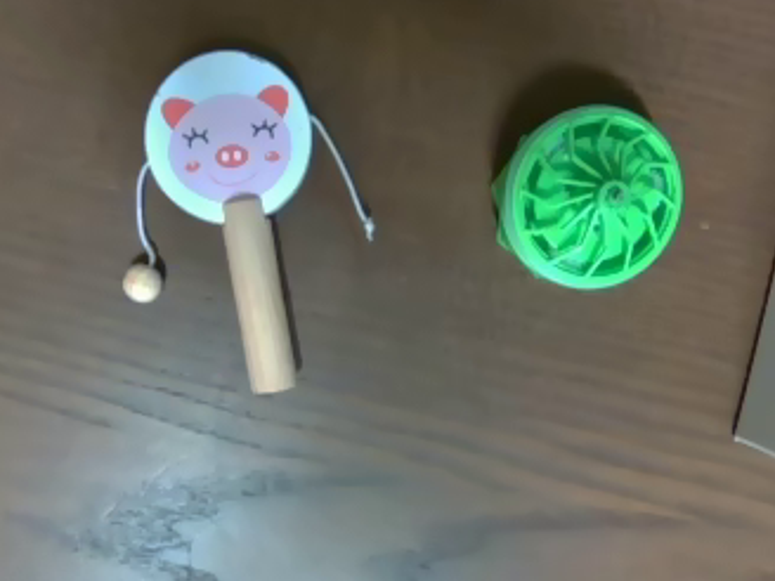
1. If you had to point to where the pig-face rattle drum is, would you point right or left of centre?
Left
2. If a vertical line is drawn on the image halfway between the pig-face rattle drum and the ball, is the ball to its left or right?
Right
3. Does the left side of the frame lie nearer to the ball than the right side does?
No
